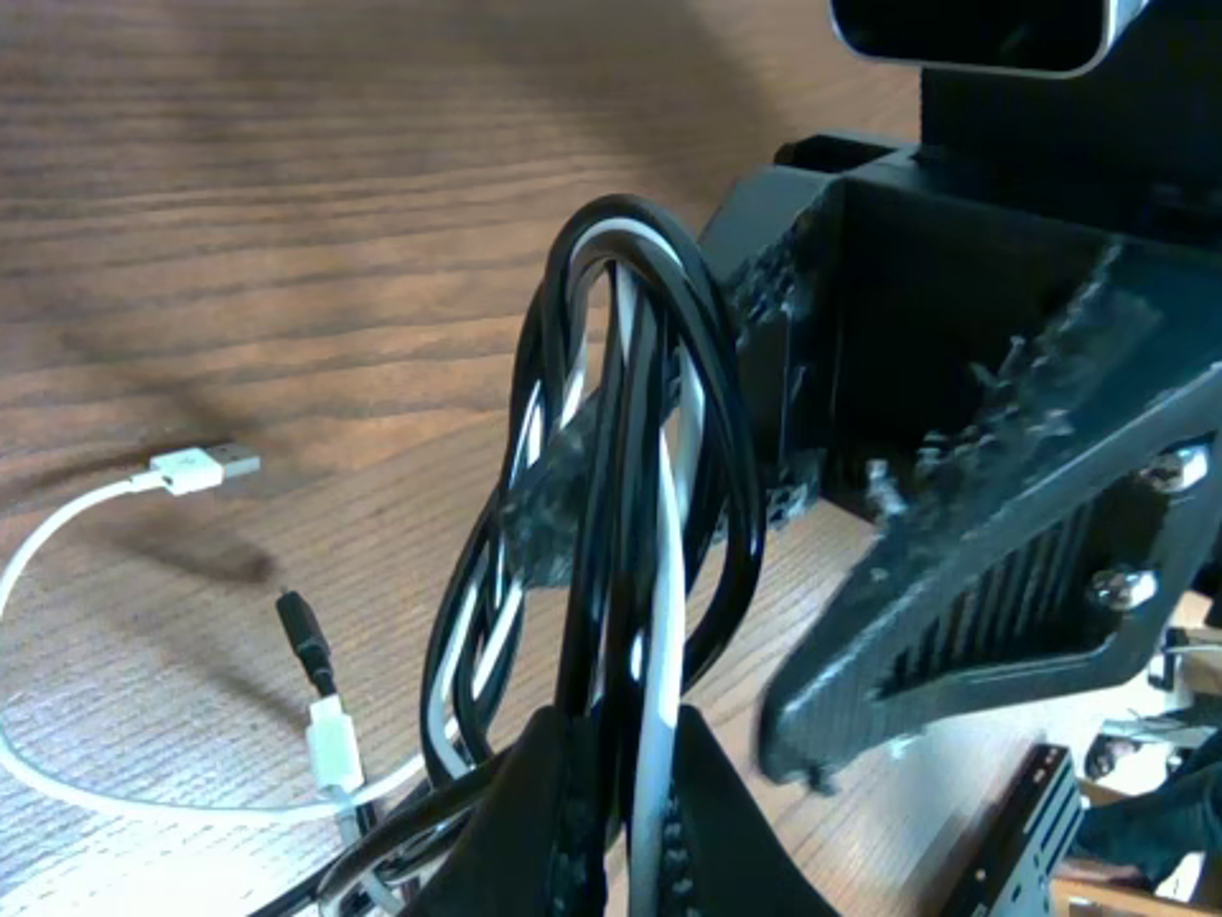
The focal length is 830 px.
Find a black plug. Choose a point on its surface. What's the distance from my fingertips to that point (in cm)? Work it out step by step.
Where the fingertips would meet: pixel (610, 752), depth ~ 9.5 cm
Black plug: pixel (299, 622), depth ~ 25.1 cm
Forward = object depth - fingertip depth = 25.1 - 9.5 = 15.6 cm
Right of the fingertips ~ -9.6 cm
Down from the fingertips ~ 1.6 cm
Distance = sqrt(forward**2 + right**2 + down**2) = sqrt(15.6**2 + (-9.6)**2 + 1.6**2) = 18.4 cm
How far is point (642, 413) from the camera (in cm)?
9.9
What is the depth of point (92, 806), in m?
0.215
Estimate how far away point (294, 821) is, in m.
0.251
